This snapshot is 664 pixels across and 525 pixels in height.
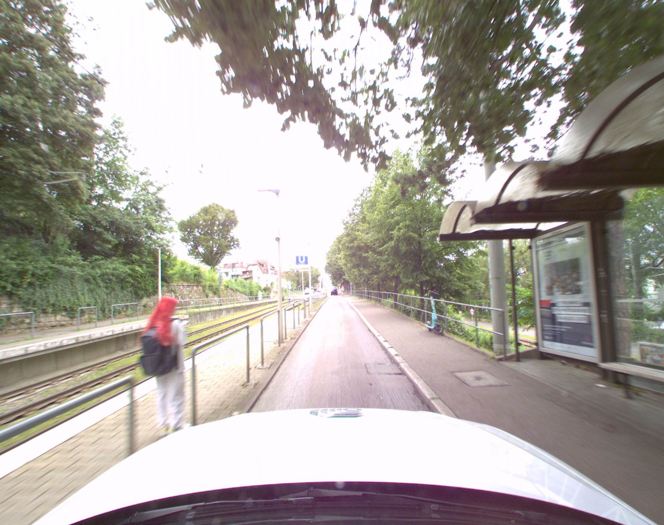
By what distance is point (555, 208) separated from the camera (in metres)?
4.42

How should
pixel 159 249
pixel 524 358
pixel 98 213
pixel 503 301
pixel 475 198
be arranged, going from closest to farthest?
pixel 475 198 → pixel 524 358 → pixel 503 301 → pixel 98 213 → pixel 159 249

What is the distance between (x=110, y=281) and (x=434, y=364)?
1878 centimetres

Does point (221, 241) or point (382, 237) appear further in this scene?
point (221, 241)

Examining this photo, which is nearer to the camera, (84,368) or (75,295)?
(84,368)

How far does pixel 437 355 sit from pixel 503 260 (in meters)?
3.11

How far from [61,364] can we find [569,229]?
14989 millimetres

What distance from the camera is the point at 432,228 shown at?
13657mm

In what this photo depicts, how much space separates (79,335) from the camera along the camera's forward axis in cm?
1168

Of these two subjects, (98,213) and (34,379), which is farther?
(98,213)

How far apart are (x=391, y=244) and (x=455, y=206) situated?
805cm

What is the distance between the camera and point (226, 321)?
961 inches

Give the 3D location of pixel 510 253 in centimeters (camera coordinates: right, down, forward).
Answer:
(330, -16, 596)

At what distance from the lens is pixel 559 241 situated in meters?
5.23

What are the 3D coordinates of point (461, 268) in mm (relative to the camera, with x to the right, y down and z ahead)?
(5379, 273, 13407)

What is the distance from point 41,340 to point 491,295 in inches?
557

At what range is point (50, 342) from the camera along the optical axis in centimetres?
1006

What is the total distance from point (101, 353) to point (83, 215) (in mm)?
9424

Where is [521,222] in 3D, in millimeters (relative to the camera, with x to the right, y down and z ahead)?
(2602, -530, 4470)

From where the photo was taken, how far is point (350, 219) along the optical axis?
22224mm

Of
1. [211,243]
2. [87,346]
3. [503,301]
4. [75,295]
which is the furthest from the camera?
[211,243]

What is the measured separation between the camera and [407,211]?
13.1m

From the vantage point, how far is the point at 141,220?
21029 mm
